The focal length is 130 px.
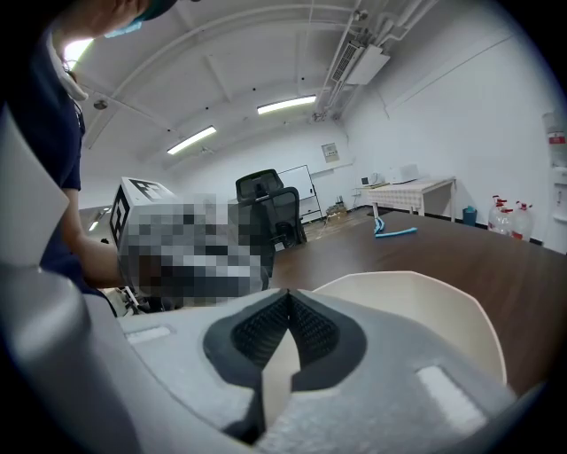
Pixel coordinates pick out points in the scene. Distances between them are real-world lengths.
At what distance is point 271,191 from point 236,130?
3609mm

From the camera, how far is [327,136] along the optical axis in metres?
3.81

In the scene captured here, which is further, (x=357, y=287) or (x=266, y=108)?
(x=266, y=108)

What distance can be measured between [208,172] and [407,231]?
477.8 cm

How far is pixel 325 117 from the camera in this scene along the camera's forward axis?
3621 millimetres

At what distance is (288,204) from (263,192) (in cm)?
21.2

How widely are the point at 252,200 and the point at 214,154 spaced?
4028mm

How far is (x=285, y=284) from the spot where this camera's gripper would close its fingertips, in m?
0.38

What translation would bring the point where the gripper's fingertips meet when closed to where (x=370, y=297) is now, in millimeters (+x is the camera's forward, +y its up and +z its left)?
(115, -94, -175)

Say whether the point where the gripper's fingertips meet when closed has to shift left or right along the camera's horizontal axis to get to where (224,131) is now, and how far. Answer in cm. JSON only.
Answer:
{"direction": "left", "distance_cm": 170.8}

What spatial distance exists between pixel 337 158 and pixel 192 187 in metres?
4.83

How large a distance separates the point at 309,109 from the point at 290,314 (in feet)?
15.04

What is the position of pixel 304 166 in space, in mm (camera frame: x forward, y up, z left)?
(3867, 1726, -546)

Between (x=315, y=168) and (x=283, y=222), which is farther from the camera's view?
(x=315, y=168)

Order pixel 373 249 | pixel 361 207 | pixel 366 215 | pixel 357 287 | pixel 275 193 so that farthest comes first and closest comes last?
1. pixel 361 207
2. pixel 366 215
3. pixel 275 193
4. pixel 373 249
5. pixel 357 287

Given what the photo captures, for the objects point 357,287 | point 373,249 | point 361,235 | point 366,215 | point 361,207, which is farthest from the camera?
point 361,207

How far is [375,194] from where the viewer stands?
2.06 metres

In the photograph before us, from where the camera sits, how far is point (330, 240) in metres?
0.69

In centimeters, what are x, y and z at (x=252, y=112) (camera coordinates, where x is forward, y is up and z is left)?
(278.3, 281.3, 84.3)

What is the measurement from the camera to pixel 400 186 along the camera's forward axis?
1.63 meters

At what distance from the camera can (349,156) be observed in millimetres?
3940

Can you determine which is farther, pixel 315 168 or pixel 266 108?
pixel 315 168

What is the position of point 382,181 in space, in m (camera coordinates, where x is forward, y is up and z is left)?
(2.937, 1.075, -2.456)

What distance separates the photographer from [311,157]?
153.34 inches

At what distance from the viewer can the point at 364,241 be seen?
55.2cm

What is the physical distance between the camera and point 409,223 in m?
0.53

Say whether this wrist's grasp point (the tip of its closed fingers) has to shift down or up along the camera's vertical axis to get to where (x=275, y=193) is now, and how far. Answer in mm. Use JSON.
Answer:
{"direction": "up", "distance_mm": 261}
